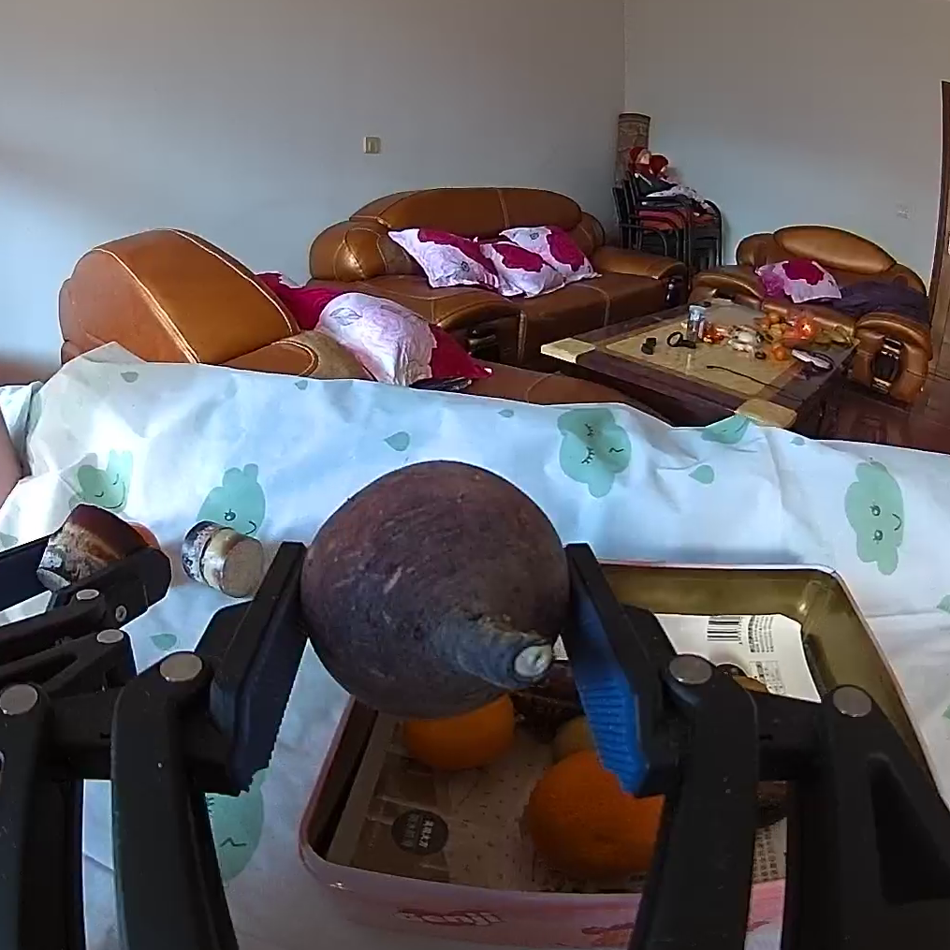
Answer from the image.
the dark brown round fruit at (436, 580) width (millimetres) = 47
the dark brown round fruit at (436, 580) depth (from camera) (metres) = 0.09
